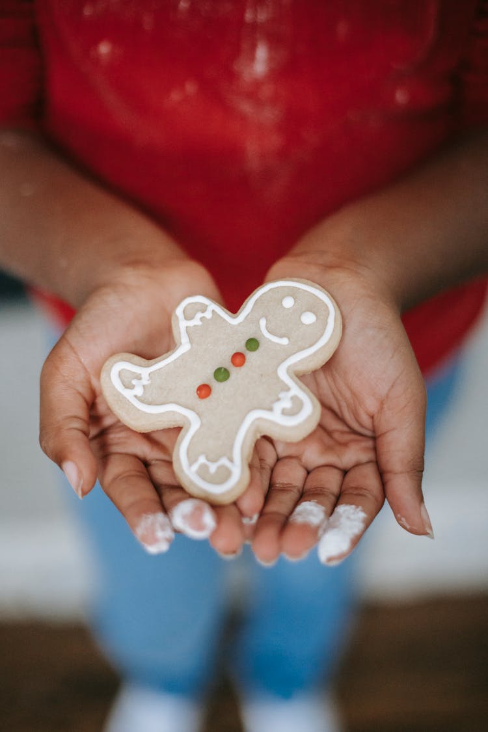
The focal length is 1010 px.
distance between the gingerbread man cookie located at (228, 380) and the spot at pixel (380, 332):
7 cm
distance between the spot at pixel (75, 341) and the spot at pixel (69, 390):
2 cm
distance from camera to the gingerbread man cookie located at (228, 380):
42 cm
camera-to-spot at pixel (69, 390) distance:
39 cm
